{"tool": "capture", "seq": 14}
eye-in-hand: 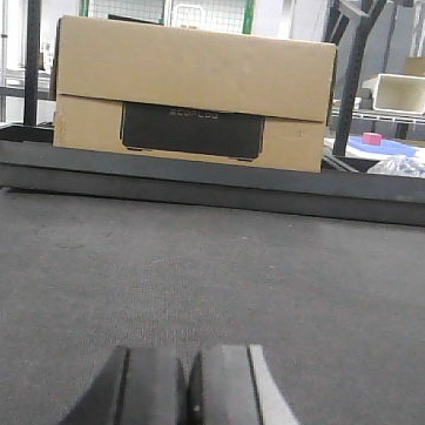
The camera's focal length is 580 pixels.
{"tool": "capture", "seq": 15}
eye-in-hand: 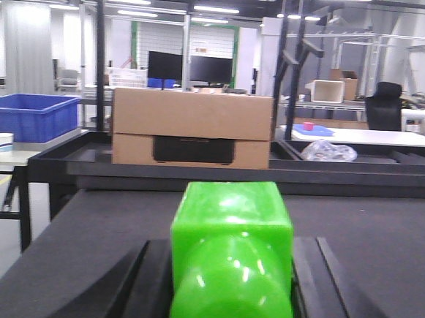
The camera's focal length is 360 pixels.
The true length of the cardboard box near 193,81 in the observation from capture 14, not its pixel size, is 452 mm.
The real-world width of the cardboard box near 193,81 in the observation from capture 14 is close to 207 mm.
